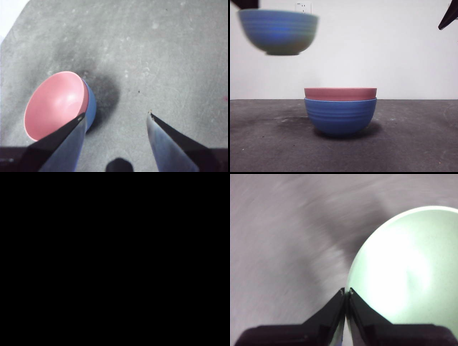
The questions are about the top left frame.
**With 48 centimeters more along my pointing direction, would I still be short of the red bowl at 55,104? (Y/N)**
N

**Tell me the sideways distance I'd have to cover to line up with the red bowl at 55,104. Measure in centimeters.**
Close to 14.9 centimeters to the left.

